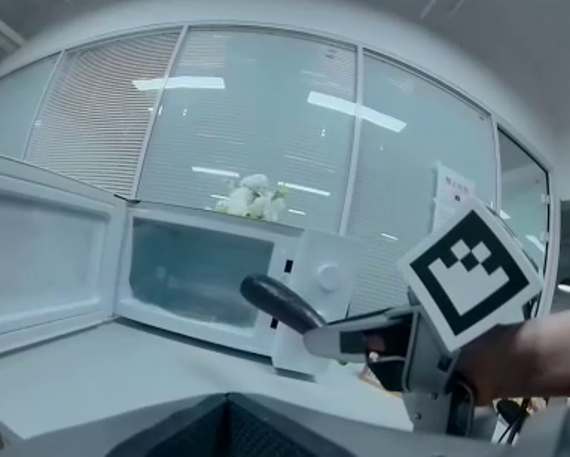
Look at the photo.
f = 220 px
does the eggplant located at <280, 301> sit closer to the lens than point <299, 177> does yes
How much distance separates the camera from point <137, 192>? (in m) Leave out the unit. 1.055
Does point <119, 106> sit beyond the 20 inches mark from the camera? yes
